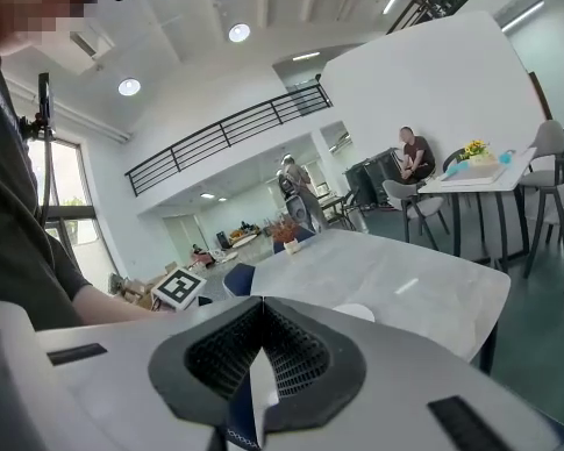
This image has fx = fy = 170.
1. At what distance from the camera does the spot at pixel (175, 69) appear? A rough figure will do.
The spot at pixel (175, 69) lies at roughly 3.4 m from the camera.
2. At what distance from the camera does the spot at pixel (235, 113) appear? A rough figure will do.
The spot at pixel (235, 113) lies at roughly 3.9 m from the camera.
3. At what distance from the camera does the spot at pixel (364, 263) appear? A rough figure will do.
The spot at pixel (364, 263) lies at roughly 0.7 m from the camera.
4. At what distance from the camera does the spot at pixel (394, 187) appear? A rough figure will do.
The spot at pixel (394, 187) lies at roughly 1.7 m from the camera.
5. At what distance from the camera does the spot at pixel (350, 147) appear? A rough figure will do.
The spot at pixel (350, 147) lies at roughly 6.7 m from the camera.
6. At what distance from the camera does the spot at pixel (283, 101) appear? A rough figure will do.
The spot at pixel (283, 101) lies at roughly 4.1 m from the camera.
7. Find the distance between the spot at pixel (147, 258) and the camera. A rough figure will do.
The camera sees the spot at pixel (147, 258) at a depth of 3.6 m.
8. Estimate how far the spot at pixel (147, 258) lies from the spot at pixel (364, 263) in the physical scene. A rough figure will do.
In the real scene, the spot at pixel (364, 263) and the spot at pixel (147, 258) are separated by 4.8 m, point to point.
